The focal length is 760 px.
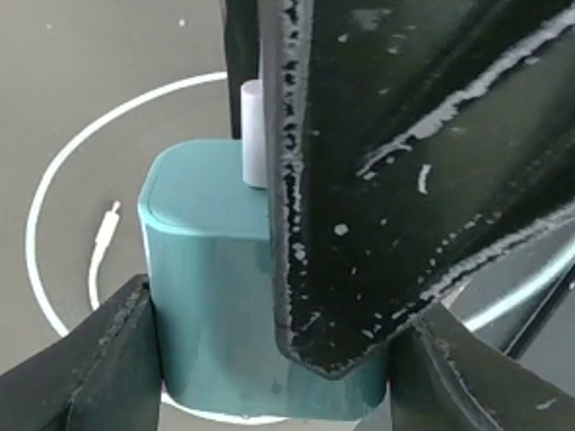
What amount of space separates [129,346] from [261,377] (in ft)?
0.09

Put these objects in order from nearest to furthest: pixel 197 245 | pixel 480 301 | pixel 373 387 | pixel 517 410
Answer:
pixel 517 410 < pixel 197 245 < pixel 373 387 < pixel 480 301

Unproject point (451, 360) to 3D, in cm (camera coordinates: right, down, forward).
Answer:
(2.1, 1.9, 9.9)

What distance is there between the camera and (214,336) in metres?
0.12

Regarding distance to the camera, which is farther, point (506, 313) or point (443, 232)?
point (506, 313)

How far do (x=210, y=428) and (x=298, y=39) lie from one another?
0.30 m

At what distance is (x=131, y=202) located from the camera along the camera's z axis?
365 millimetres

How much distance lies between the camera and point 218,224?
11.4 centimetres

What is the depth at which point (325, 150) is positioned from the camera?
0.296 feet

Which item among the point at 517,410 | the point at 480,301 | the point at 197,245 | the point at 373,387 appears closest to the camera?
the point at 517,410

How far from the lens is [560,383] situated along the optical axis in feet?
1.22

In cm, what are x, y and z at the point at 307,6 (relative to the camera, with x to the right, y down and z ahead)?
(0.2, -2.2, 7.9)

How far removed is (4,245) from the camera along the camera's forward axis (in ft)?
1.16

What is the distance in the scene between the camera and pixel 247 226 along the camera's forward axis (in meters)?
0.11

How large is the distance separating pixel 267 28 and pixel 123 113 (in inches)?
11.83

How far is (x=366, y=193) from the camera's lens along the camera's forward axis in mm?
94

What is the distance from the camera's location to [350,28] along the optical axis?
3.22 inches

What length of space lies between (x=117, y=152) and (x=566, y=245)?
230 millimetres

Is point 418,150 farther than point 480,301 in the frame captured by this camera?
No

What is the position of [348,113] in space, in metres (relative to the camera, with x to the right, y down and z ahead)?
(0.007, -0.012, 0.088)

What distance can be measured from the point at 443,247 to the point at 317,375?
0.126 feet

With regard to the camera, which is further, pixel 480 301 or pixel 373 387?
pixel 480 301
